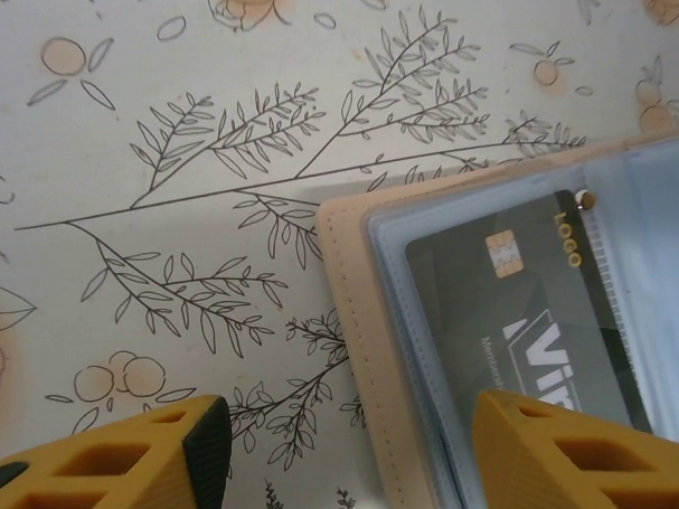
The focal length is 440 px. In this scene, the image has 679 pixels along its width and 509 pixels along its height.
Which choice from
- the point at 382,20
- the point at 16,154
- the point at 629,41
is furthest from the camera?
the point at 629,41

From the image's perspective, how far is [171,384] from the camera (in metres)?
0.103

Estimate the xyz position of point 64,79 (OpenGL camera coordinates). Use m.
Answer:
(-0.065, 0.041, -0.103)

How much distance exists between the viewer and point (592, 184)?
0.410 feet

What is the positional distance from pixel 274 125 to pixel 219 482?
0.273 ft

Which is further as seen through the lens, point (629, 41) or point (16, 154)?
point (629, 41)

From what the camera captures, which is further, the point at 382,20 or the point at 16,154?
the point at 382,20

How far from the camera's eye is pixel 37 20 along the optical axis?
0.102 metres

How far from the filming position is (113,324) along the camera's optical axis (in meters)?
0.101

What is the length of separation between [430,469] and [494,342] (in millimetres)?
35

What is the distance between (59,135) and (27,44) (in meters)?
0.023

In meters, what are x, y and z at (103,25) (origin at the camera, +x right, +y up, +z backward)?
(-0.057, 0.056, -0.106)

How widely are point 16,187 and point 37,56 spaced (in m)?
0.031

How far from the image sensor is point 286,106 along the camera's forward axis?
115 mm

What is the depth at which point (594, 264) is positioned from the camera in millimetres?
120

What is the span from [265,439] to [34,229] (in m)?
0.072

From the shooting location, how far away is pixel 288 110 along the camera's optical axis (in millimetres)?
115

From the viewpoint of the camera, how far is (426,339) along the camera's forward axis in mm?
106

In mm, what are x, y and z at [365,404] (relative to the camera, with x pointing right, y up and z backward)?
(6, -38, -111)

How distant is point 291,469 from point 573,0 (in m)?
0.163

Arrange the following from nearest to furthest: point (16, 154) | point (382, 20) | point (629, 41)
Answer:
1. point (16, 154)
2. point (382, 20)
3. point (629, 41)

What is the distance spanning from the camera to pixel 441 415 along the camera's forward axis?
10.6 cm
